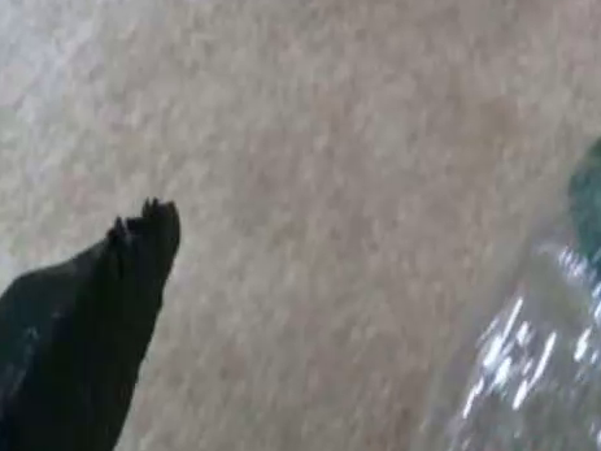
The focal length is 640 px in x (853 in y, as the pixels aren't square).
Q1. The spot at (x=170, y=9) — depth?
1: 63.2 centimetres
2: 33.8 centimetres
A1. 2

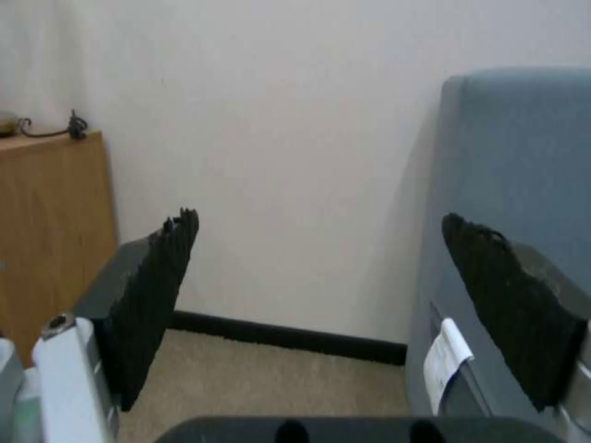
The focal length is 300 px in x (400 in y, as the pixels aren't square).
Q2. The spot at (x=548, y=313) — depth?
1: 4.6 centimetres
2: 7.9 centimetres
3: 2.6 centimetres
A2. 2

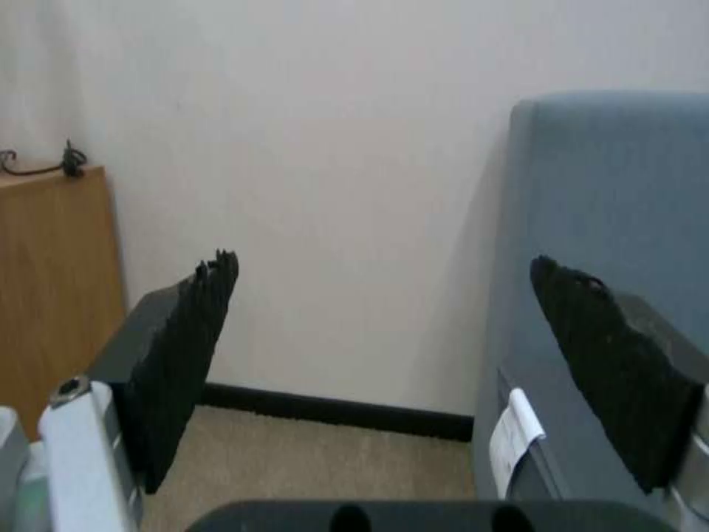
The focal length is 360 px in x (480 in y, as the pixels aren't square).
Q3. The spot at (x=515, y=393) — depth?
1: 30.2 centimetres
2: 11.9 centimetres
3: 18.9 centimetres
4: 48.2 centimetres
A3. 4

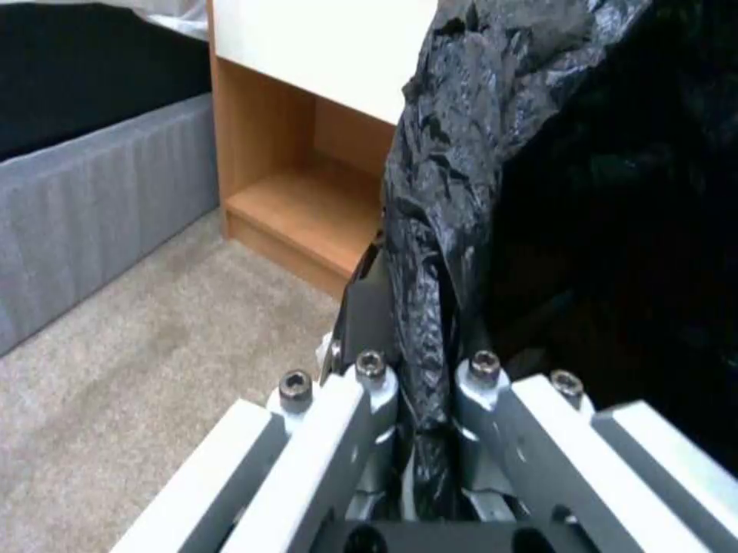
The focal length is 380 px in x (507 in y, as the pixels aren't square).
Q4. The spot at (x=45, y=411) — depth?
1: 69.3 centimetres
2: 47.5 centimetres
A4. 2

